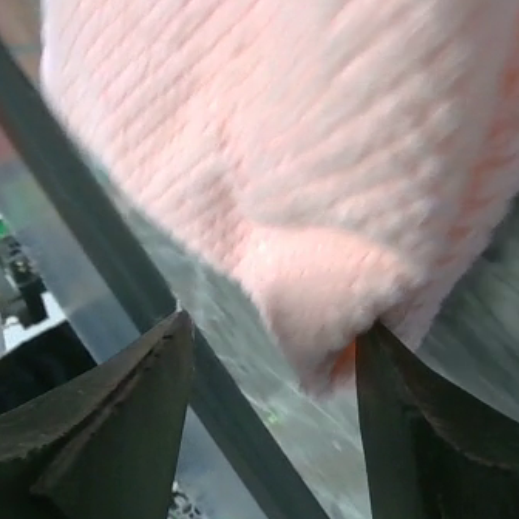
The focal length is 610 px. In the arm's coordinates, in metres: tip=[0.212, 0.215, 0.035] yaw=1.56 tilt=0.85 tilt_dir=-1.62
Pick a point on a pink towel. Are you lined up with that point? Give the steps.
Pink towel: at (334, 175)
Spot straight below the gripper: (346, 276)
Gap right in the image ~ 0.010 m
Gap up in the image ~ 0.051 m
Image right, in the arm's axes = (cos(yaw), sin(yaw)) = (cos(1.56), sin(1.56)) = (0.011, 1.000)
Image up, in the arm's axes = (-sin(yaw), cos(yaw)) = (-1.000, 0.011)
Move = gap right * image right + gap up * image up = 0.010 * (0.011, 1.000) + 0.051 * (-1.000, 0.011) = (-0.051, 0.011) m
Target = tip + move = (0.212, 0.215) + (-0.051, 0.011) = (0.161, 0.226) m
Distance to move = sqrt((-0.051)**2 + 0.011**2) = 0.052 m
Lined up (within 0.02 m)? 0.052 >= 0.02, so no
